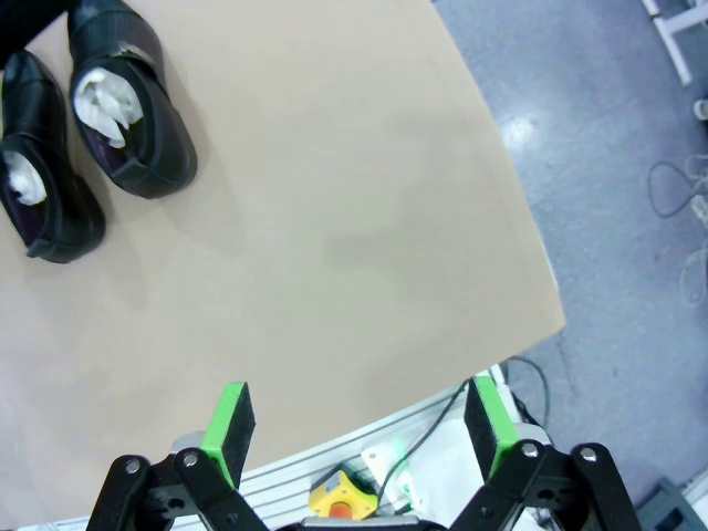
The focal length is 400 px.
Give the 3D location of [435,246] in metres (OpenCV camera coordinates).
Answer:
(0.079, -0.028, 0.386)

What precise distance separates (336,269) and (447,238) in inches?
4.40

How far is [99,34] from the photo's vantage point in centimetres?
27.0

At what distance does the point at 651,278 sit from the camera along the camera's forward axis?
4.421 feet

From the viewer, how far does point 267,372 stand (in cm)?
40.2

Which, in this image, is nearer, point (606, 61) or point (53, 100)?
point (53, 100)

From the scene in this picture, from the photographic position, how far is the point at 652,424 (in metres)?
1.49

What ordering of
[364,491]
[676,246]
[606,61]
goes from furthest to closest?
[676,246] > [606,61] > [364,491]

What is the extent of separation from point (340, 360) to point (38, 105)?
41.7 centimetres

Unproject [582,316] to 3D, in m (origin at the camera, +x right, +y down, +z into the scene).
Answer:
(0.868, 0.161, 1.355)

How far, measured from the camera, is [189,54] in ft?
1.11

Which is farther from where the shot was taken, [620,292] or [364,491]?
[620,292]

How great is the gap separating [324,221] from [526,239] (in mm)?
206

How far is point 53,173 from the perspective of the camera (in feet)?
0.94

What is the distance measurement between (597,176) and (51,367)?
5.310 feet

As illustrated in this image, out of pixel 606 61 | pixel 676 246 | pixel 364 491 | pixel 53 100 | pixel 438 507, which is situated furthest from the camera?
pixel 676 246

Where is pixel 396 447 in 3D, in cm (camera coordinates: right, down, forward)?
(6.4, 25.7, 56.0)

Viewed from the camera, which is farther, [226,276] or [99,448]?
[99,448]

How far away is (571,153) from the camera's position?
1248 mm

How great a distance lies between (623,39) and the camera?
46.44 inches

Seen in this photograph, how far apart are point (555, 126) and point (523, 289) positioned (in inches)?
44.20

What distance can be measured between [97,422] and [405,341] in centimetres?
38.8

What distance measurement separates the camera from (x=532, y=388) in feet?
4.56
